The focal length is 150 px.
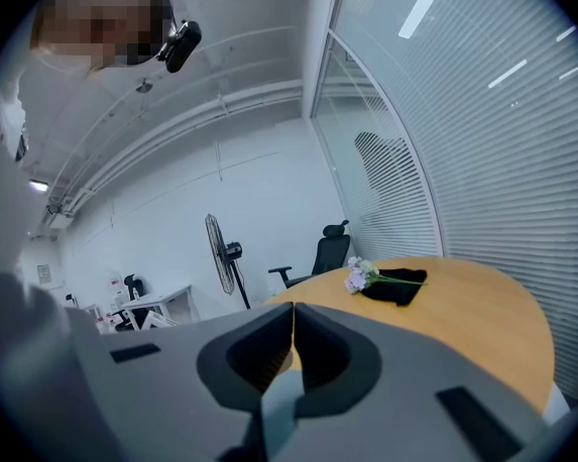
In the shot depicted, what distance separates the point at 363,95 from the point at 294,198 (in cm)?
133.2

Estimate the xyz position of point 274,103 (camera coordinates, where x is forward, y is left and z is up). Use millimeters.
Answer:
(1663, 209, 1720)

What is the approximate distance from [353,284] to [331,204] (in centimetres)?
142.5

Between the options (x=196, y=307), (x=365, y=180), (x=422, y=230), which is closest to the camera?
(x=422, y=230)

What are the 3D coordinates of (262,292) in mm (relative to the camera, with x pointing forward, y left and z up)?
(1898, 347, -800)

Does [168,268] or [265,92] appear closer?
[265,92]

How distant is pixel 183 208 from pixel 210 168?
2.242ft

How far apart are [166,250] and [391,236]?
272.8 centimetres

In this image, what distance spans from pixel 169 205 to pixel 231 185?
1027mm

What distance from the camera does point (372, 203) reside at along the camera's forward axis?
108.0cm

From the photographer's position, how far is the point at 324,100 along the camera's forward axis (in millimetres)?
1235

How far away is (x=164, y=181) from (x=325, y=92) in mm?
2495

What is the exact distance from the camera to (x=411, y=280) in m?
0.452

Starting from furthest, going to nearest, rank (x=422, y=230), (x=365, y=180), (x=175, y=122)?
(x=175, y=122) > (x=365, y=180) > (x=422, y=230)

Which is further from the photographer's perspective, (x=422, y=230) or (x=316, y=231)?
(x=316, y=231)

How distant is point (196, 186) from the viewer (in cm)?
192.2

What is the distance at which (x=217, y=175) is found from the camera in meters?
1.923

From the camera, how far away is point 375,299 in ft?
1.537

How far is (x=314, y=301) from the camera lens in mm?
616

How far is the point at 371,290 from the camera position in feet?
1.661

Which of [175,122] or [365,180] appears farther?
[175,122]

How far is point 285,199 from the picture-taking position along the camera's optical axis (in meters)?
1.888

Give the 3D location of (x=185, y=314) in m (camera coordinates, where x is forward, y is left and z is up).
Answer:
(1.871, 1.562, -1.250)
